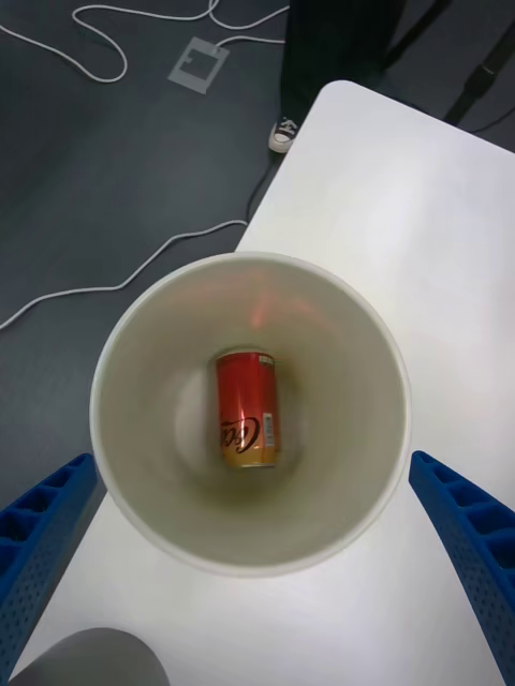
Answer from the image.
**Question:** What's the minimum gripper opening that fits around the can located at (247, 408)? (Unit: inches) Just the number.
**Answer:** 2.4

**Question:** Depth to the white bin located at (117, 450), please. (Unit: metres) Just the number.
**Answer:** 0.275

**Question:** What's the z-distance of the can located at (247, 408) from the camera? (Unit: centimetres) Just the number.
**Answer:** 42.6

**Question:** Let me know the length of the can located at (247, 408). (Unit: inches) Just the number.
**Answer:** 4.7

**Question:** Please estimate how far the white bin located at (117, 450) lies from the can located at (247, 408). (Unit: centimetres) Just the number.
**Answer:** 17.2

